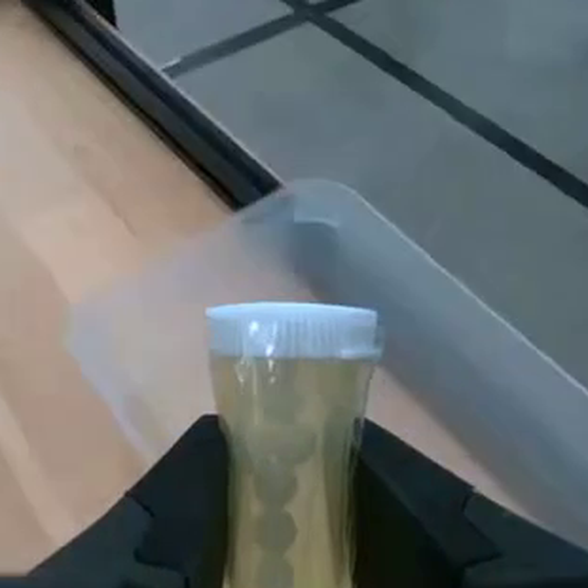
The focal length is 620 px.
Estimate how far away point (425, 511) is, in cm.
7.0
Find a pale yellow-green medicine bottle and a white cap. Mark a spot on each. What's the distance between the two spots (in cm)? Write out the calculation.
Pale yellow-green medicine bottle: at (294, 351), depth ≈ 9.3 cm
White cap: at (260, 330), depth ≈ 9.5 cm
Offset in the image plane ≈ 0.6 cm
Depth offset = 9.5 − 9.3 = 0.2 cm
Total distance = √(offset in the image plane² + depth offset²) = √(0.6² + 0.2²) = 0.6 cm
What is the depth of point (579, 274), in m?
1.362
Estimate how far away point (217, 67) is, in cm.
176.6
